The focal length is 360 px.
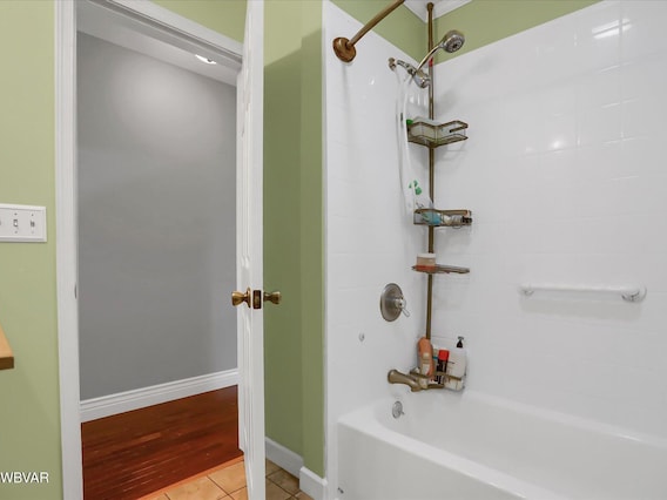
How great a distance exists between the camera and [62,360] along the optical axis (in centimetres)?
121

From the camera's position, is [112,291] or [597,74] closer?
[597,74]

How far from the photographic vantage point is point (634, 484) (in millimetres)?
1335

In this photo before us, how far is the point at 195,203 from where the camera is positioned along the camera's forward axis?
2.86m

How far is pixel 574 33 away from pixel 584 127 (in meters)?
0.42

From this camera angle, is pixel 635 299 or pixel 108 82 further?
pixel 108 82

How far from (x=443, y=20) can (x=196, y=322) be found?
2649 millimetres

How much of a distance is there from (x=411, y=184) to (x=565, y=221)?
0.70 metres

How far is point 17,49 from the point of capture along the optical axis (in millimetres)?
1128

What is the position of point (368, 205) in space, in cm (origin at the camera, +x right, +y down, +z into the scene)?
(16, -21, 171)

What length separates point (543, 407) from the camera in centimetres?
165

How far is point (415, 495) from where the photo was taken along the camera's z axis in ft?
4.17

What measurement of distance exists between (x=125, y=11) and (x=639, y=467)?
2.65 metres

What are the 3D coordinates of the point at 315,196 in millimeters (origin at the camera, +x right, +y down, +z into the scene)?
(-81, -237, 1602)

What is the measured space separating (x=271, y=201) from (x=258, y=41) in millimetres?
894

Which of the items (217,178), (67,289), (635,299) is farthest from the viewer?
(217,178)

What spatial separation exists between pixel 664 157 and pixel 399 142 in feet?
3.44

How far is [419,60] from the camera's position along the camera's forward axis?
6.73 ft

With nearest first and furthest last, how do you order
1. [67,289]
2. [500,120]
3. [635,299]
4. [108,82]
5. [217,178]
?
[67,289]
[635,299]
[500,120]
[108,82]
[217,178]

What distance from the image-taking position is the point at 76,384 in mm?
1234

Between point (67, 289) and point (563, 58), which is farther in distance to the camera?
point (563, 58)

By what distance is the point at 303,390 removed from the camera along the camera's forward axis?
5.49 feet

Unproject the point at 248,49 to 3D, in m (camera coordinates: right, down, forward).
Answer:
(-0.32, -0.76, 1.36)
